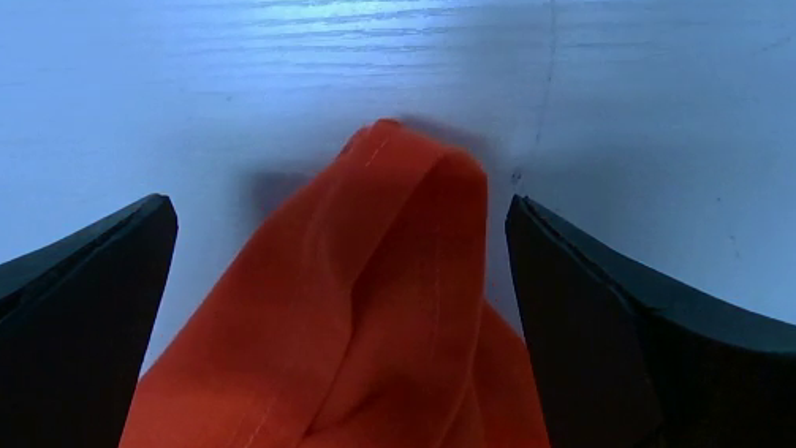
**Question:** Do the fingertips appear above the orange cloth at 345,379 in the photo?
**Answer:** yes

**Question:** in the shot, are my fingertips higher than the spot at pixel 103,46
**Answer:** no

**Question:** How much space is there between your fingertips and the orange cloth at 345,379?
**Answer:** 0.052 m

